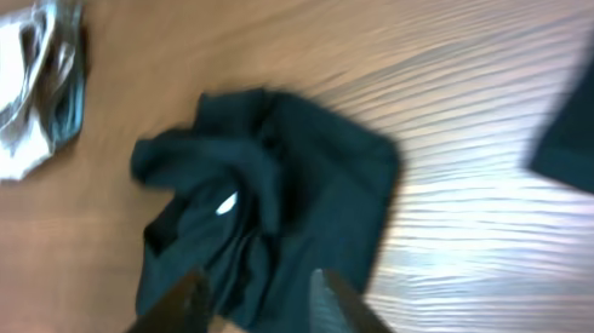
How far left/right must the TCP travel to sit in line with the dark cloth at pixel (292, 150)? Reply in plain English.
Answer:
The side offset from the fingertips to the dark cloth at pixel (292, 150) works out to 3.2 cm right.
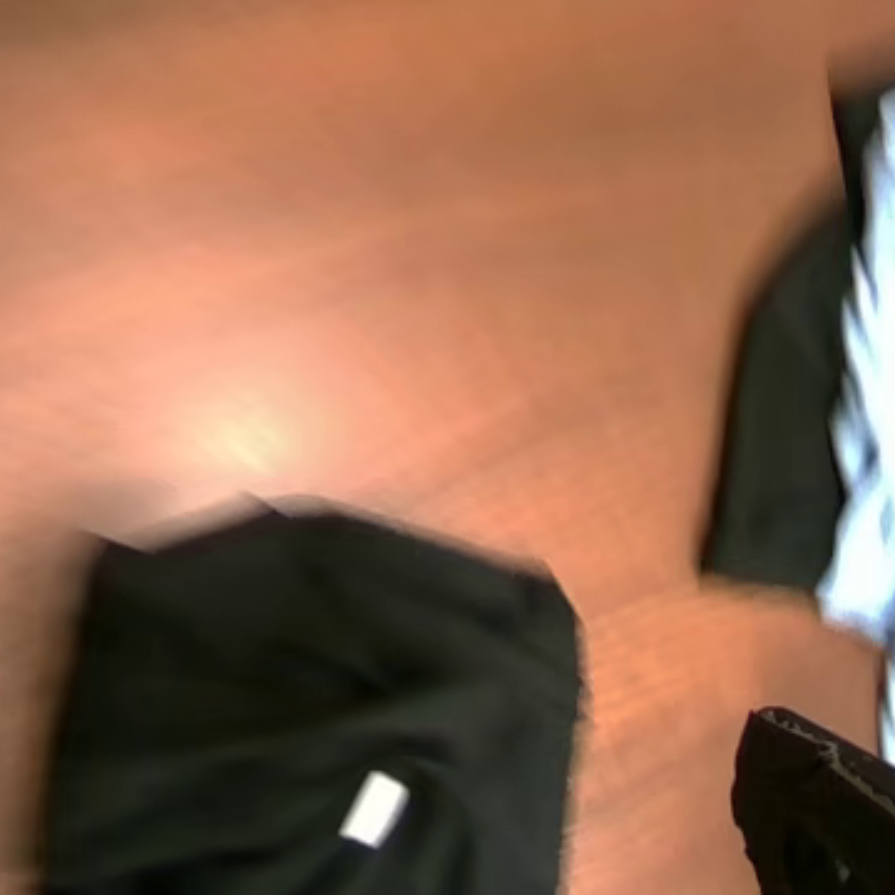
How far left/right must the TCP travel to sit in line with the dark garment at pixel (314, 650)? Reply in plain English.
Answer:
The side offset from the fingertips to the dark garment at pixel (314, 650) works out to 1.8 cm left.
